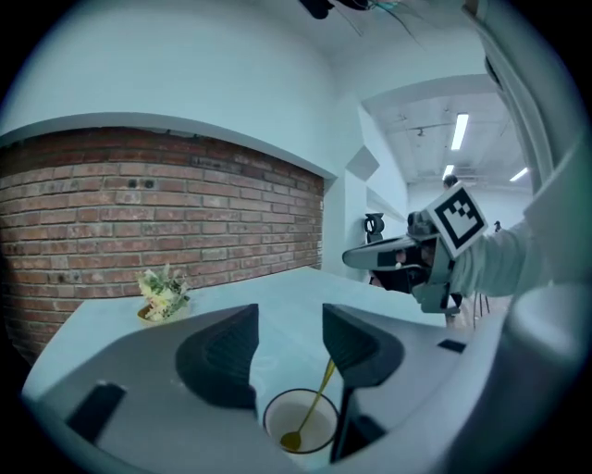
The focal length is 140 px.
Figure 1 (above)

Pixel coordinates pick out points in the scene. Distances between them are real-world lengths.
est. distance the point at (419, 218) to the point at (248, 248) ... 67.9 cm.
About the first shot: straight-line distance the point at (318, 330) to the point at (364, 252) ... 30.3 cm.
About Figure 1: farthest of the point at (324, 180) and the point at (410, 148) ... The point at (410, 148).
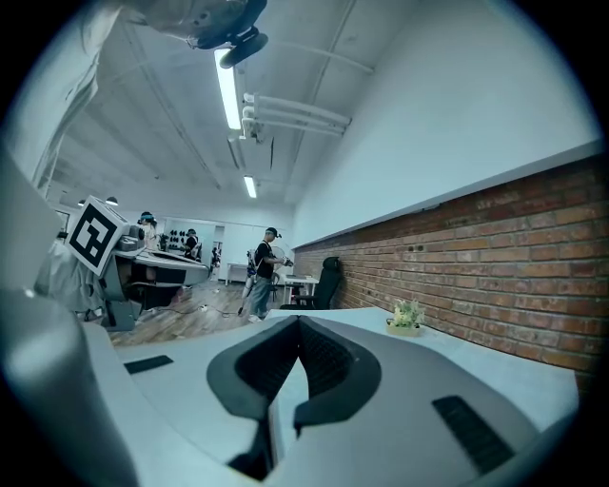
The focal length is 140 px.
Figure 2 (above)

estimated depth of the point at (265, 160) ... 286.0 cm.
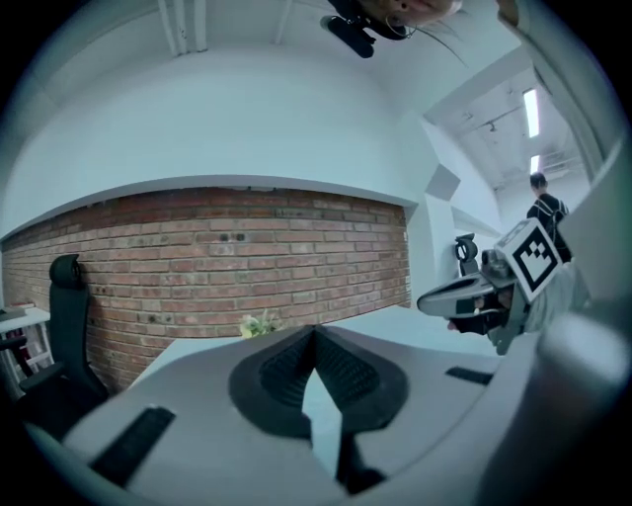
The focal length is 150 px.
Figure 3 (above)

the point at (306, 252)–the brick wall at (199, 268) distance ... 49.2 cm.
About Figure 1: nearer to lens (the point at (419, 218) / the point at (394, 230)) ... The point at (419, 218).
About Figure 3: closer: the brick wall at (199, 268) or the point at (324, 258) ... The brick wall at (199, 268).
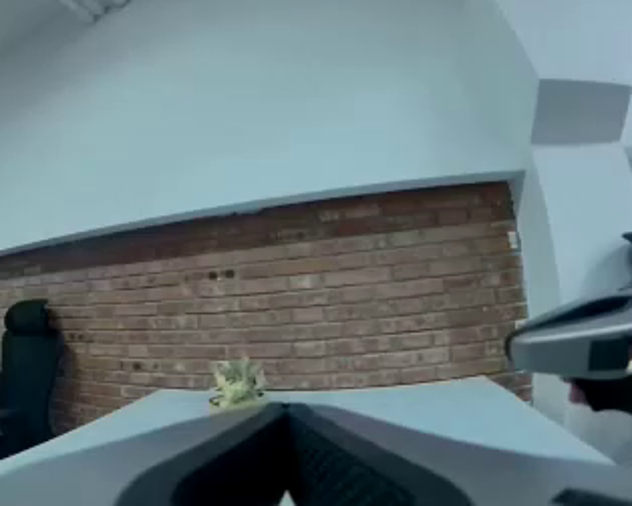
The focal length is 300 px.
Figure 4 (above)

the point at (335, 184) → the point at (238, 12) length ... 94.6 cm.
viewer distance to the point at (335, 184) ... 96.4 cm.
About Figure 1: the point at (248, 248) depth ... 68.7 cm.
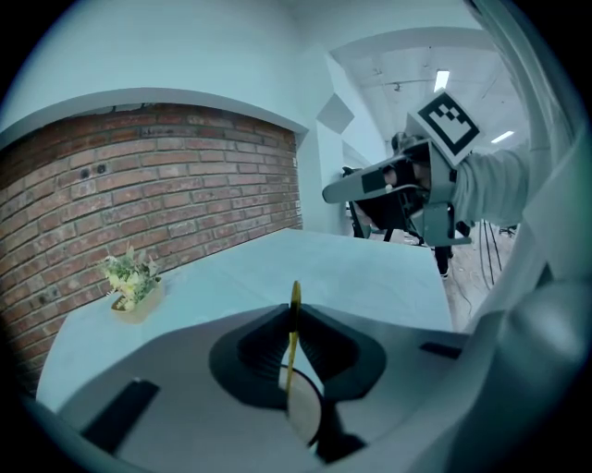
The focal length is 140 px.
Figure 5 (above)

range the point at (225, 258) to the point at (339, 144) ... 117.9 cm.
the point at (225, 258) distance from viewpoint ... 54.1 cm.
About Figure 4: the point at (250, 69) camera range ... 106.1 cm.
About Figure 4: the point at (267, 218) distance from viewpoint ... 112.0 cm.
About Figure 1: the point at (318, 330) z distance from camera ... 34.8 cm.
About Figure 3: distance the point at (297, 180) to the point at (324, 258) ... 38.9 cm.
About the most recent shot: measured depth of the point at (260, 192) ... 75.8 cm.
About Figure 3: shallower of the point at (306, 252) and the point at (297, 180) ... The point at (297, 180).
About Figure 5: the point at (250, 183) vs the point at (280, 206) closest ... The point at (250, 183).
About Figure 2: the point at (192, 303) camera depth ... 227.7 cm.
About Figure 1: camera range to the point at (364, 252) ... 17.5 cm.
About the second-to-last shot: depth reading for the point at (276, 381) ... 103.2 cm.
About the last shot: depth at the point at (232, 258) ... 54.1 cm.
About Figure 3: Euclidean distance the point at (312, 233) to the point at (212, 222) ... 46.9 cm.
